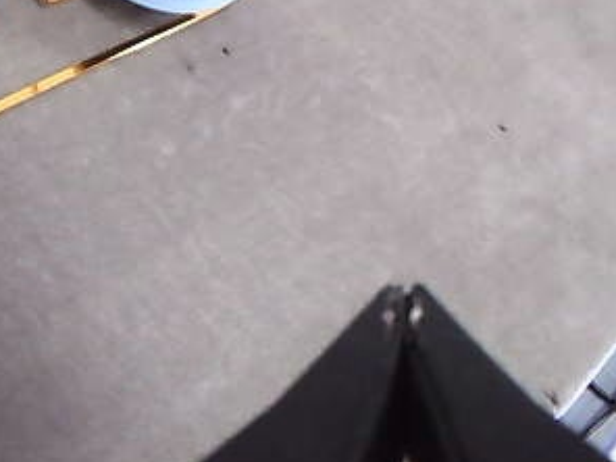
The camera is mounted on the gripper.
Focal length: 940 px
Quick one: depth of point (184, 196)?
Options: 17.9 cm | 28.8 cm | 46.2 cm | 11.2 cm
46.2 cm

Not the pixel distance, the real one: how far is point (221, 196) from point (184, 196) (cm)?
1.8 cm.

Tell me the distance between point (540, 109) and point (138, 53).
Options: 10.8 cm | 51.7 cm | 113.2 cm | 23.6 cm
23.6 cm

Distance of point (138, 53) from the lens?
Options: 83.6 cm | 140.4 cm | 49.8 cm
49.8 cm

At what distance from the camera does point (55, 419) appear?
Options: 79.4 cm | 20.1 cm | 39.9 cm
39.9 cm

